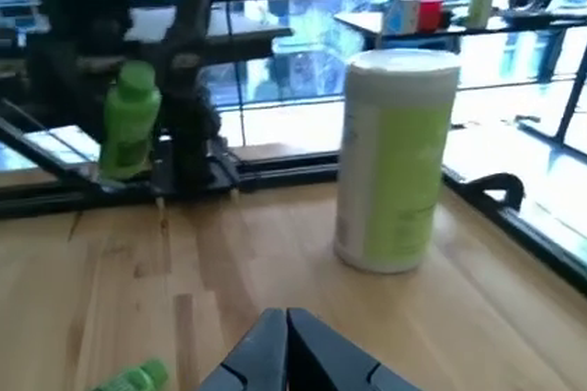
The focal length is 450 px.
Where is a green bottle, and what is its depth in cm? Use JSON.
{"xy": [134, 97], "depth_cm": 33.4}
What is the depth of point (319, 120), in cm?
334.6
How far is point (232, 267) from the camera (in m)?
0.51
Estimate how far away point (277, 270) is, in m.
0.51
